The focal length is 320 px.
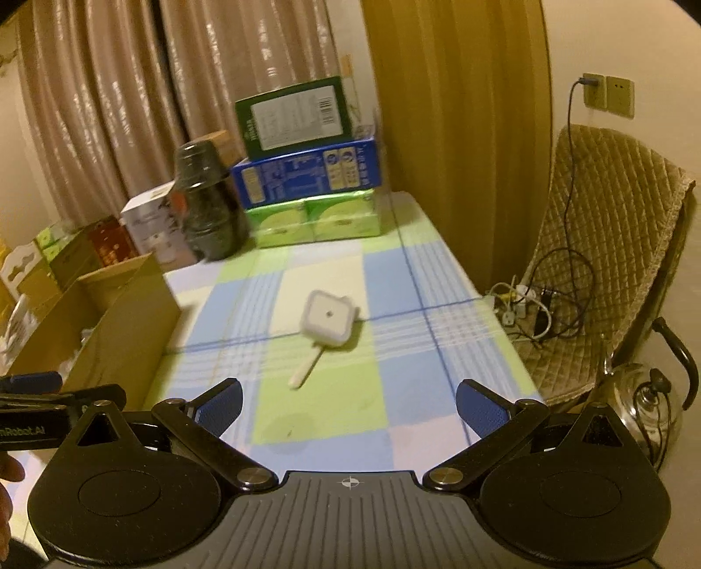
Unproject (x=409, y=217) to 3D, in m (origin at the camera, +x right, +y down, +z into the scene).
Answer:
(0.128, -0.183, 0.676)

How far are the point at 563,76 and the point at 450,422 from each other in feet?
2.927

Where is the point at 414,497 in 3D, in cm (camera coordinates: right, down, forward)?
(1.2, 3.6, 5.1)

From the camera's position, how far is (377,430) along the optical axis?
1.031 ft

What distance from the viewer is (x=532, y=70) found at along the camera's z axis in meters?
0.608

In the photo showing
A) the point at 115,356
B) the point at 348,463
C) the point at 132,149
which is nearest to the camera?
the point at 348,463

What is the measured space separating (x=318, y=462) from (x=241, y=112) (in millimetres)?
570

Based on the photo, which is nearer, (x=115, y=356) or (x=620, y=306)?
(x=115, y=356)

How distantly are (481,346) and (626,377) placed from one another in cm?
36.1

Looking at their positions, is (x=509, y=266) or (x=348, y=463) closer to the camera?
(x=348, y=463)

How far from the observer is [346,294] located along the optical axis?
506 millimetres

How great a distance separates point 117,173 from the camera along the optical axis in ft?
4.392

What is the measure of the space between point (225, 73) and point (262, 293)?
1299mm

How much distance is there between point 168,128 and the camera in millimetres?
1296

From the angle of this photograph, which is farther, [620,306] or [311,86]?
[620,306]

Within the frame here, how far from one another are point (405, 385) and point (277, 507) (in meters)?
0.318

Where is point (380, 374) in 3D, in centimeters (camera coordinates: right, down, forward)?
(3.6, 8.2, 37.4)

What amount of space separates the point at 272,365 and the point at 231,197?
40.4cm

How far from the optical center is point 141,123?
1241 millimetres

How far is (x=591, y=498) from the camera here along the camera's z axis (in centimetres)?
4.1

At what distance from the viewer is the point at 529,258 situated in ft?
3.189

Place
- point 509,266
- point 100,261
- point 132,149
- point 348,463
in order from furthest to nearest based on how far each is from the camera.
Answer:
1. point 132,149
2. point 509,266
3. point 100,261
4. point 348,463

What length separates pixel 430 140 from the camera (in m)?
0.728
